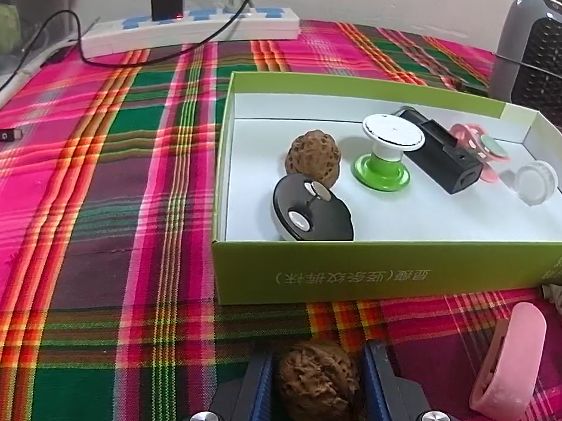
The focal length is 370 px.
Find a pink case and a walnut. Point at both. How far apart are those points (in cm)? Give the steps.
Pink case: at (502, 393), depth ≈ 10.8 cm
Walnut: at (312, 154), depth ≈ 16.8 cm
Offset across the image ≈ 11.5 cm
Depth offset = 16.8 − 10.8 = 6.0 cm
Straight-line distance = √(offset across the image² + depth offset²) = √(11.5² + 6.0²) = 13.0 cm
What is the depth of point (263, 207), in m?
0.176
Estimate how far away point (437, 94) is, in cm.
22.9
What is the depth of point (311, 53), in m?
0.330
